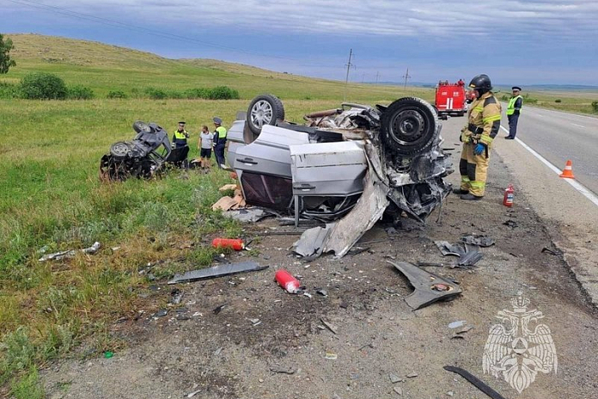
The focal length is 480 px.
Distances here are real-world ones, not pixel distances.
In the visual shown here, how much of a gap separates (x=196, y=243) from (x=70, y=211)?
2.24 meters

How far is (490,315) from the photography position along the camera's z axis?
3713 mm

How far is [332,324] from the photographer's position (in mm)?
3572

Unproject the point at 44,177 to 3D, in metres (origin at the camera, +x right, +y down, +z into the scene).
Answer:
(-5.56, -0.48, 10.55)

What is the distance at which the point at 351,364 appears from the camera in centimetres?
309

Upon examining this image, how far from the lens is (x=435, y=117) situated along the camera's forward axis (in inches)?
213

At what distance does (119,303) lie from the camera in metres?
3.86

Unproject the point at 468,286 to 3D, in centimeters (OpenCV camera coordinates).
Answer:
(147, 76, 419)

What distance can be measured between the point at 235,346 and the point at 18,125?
20.0 metres

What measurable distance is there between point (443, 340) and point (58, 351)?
263cm

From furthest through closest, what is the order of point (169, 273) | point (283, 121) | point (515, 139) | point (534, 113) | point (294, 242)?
point (534, 113), point (515, 139), point (283, 121), point (294, 242), point (169, 273)

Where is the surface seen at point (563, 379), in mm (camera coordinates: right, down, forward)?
(1609, 1096, 2941)

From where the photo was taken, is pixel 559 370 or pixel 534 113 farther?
pixel 534 113

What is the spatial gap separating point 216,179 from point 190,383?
5614mm

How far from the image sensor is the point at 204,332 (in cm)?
349

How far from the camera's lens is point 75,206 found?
6.61 metres

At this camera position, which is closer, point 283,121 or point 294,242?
point 294,242

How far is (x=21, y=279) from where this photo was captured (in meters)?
4.71

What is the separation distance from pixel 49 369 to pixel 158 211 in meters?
3.08

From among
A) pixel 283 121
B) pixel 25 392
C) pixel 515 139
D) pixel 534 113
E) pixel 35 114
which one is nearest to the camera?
pixel 25 392

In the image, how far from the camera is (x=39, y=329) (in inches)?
137

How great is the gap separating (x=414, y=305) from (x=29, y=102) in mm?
31877

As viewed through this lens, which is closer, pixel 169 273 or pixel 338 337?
pixel 338 337
